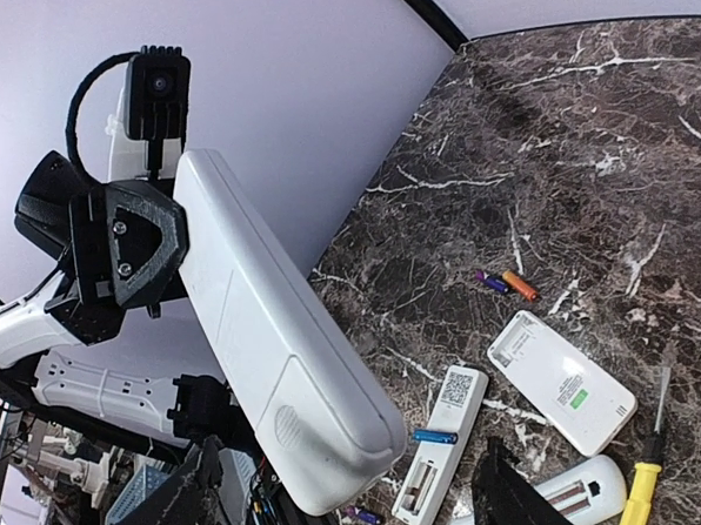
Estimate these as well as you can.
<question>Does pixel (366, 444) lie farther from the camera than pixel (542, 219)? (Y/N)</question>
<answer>N</answer>
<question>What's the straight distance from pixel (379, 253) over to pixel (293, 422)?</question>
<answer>Just about 0.456 meters.</answer>
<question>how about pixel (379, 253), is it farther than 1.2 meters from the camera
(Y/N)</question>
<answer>N</answer>
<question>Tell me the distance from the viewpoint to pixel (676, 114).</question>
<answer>Its depth is about 0.283 meters.</answer>
